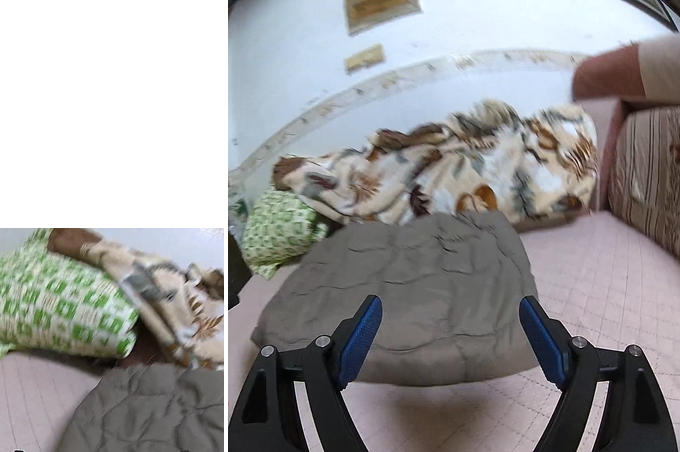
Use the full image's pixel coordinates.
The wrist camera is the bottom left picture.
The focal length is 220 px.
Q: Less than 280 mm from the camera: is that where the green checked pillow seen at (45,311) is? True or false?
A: false
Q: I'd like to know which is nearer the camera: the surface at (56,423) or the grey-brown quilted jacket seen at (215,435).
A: The grey-brown quilted jacket seen at (215,435), I think.
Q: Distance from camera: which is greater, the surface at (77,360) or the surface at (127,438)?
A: The surface at (77,360) sits farther back.
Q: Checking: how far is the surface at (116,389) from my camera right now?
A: The camera is 331 mm from the surface at (116,389).
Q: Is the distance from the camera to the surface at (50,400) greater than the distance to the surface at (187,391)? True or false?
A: true
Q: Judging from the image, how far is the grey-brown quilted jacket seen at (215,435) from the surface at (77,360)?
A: Estimated: 407 mm.
